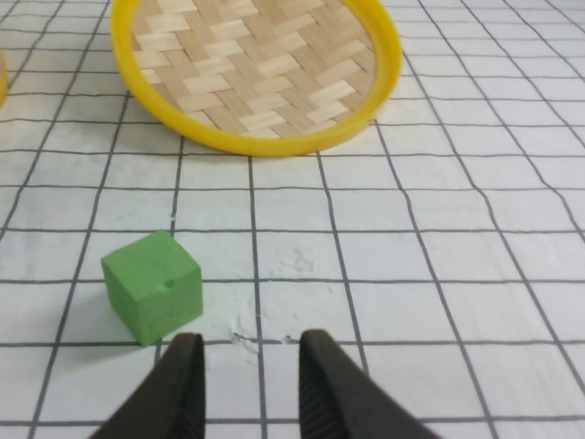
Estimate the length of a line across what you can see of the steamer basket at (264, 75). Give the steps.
Real size ≈ 20.5 cm
Opposite edges: (124, 78), (397, 78)
Size in the image = 397 - 124 = 273 px
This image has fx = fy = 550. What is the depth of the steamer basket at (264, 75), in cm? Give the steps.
Distance from the camera = focal length · real size / size in the image = 550 · 20.5 / 273 = 41.3 cm
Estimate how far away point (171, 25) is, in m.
0.44
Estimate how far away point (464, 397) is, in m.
0.24
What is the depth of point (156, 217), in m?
0.33
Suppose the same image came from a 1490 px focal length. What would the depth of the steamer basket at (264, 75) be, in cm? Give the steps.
Distance from the camera = focal length · real size / size in the image = 1490 · 20.5 / 273 = 111.9 cm
